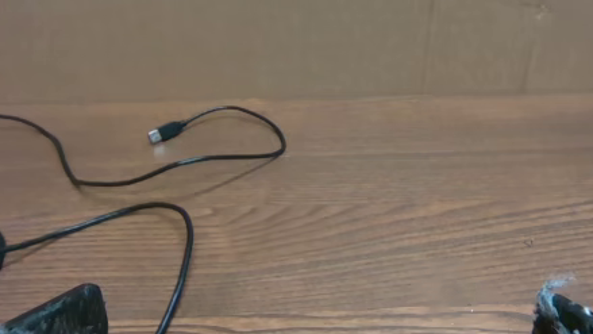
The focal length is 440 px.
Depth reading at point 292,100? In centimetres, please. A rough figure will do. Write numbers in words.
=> sixty-one centimetres
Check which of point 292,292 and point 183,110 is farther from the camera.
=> point 183,110
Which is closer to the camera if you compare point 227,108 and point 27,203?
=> point 27,203
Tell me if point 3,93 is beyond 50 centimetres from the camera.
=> yes
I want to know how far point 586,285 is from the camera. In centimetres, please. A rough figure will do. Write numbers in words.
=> thirty-one centimetres
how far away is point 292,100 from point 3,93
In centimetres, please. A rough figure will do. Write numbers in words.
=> forty centimetres
